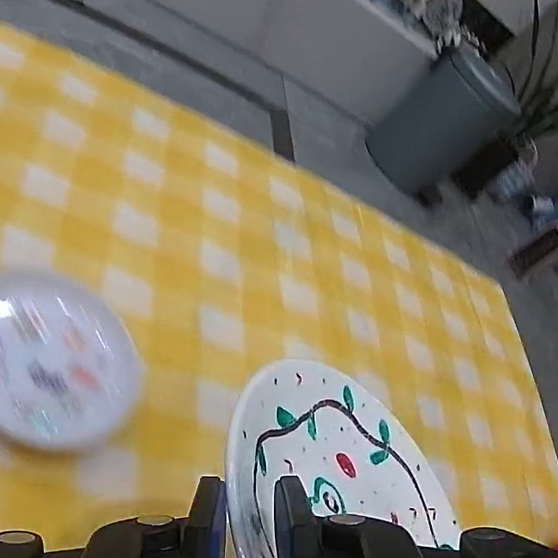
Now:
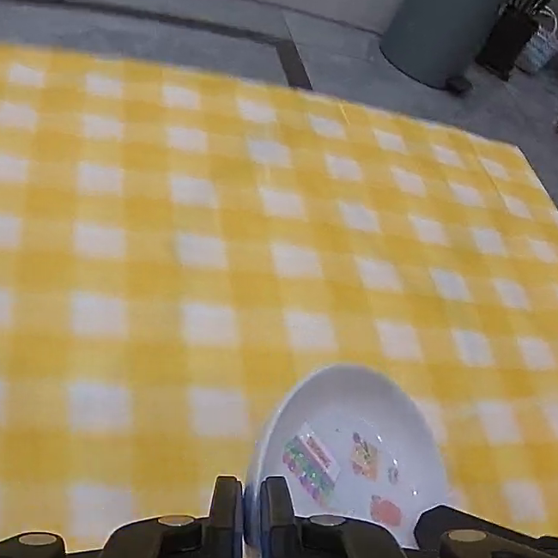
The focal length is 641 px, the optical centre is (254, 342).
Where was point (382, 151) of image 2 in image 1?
[388, 263]
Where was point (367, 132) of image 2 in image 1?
[378, 241]
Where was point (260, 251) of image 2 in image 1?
[273, 342]
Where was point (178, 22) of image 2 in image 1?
[186, 62]
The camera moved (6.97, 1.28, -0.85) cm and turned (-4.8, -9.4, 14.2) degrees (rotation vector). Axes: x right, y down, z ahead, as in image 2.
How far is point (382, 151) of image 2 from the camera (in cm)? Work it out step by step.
Match in image 1: (388, 263)
Lens distortion: too large to triangulate
Depth ≈ 53.2 cm
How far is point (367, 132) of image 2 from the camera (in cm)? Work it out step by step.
Match in image 1: (378, 241)
Lens distortion: too large to triangulate
Depth ≈ 54.1 cm
